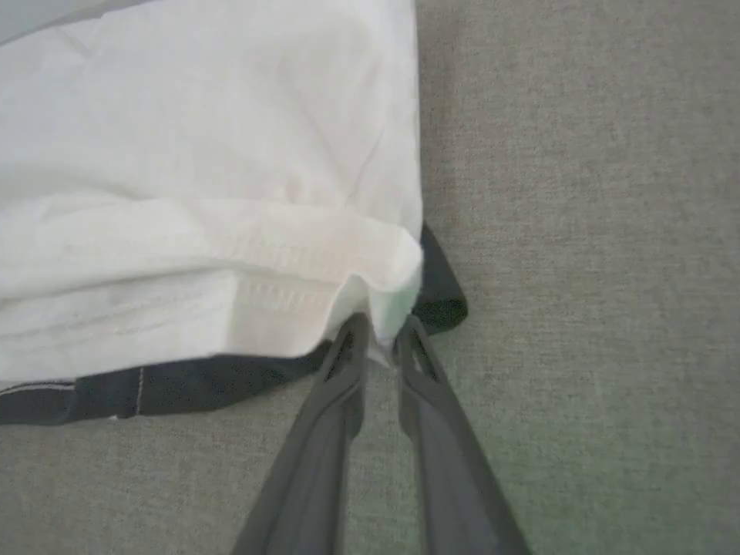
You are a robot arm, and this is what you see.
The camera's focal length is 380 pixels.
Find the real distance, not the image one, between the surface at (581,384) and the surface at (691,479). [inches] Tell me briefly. Best guess: 1.3 inches.
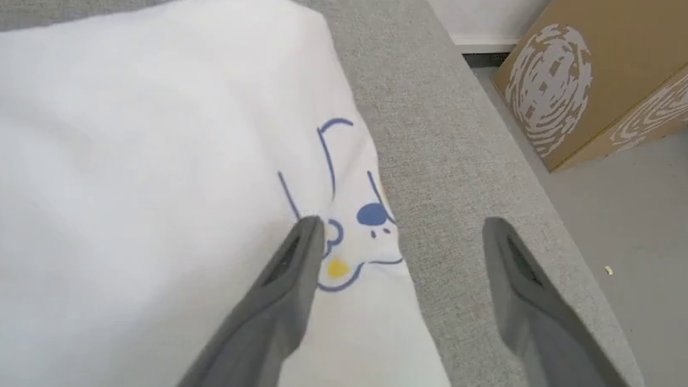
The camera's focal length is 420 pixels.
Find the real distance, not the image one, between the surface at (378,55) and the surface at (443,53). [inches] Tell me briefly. Best guess: 2.4 inches.
